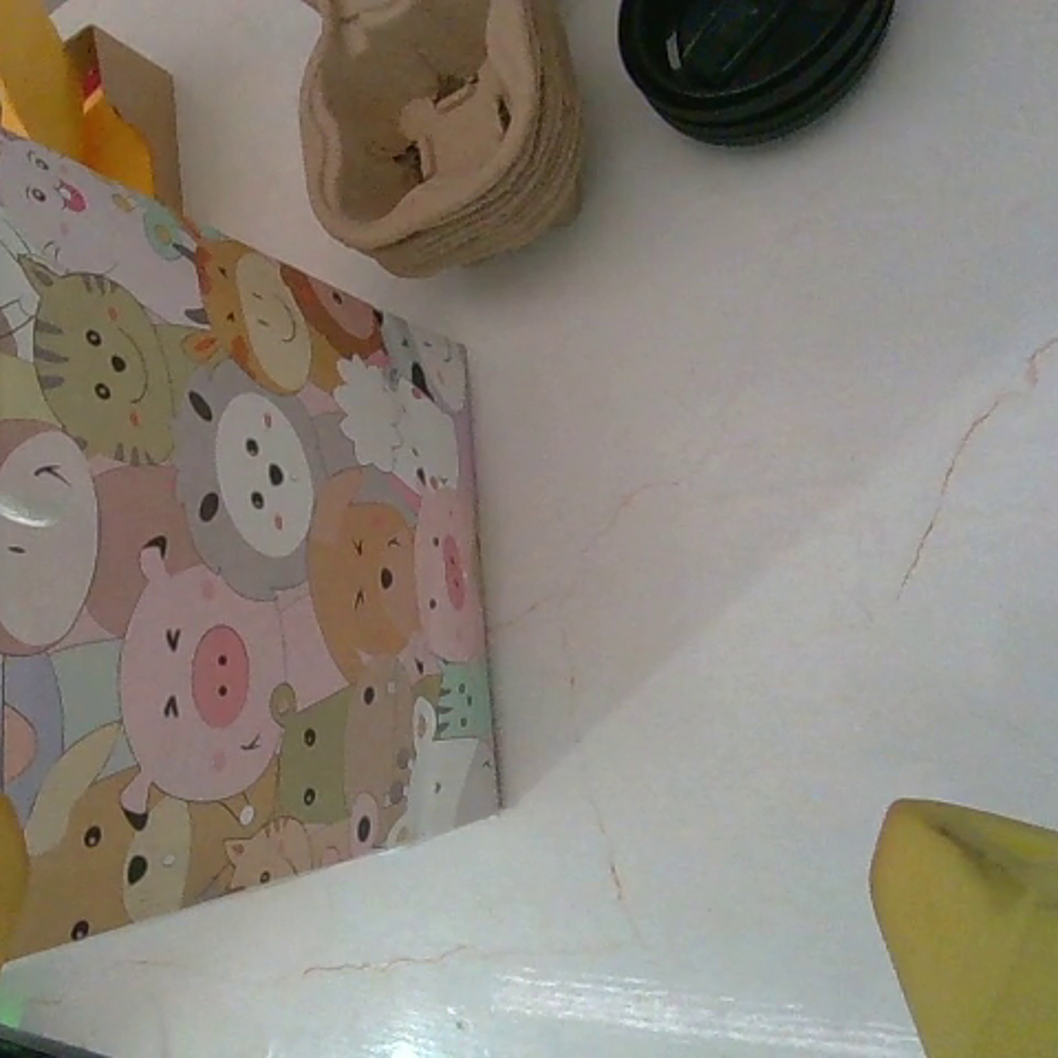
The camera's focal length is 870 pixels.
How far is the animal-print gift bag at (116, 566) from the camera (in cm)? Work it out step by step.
Actual size ≈ 17.9 cm
Edges: (116, 186), (116, 926)
Apparent size = 926 - 186 = 740 px
Depth = focal length × actual size / apparent size = 870 × 17.9 / 740 = 21.0 cm
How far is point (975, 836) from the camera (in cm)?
8.0
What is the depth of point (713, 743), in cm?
31.7
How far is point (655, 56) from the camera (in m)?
0.325
